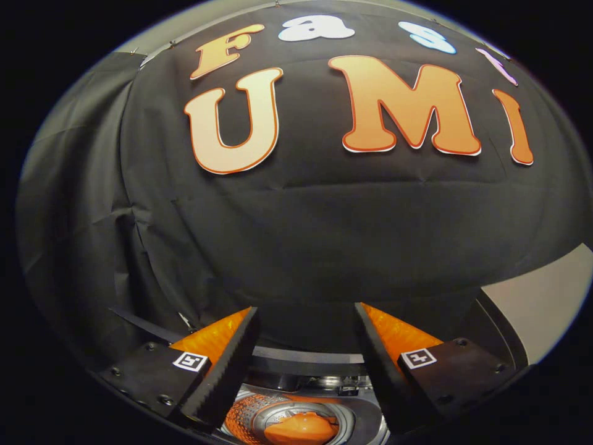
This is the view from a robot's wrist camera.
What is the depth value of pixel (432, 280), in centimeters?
44.7 cm.

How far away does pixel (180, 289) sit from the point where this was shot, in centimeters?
62.4 cm.

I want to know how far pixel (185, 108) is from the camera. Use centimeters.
45.8 cm.

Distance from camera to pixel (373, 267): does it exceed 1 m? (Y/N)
N.

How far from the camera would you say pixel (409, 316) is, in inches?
19.7 in.

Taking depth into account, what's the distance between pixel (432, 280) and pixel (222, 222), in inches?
25.3 in.

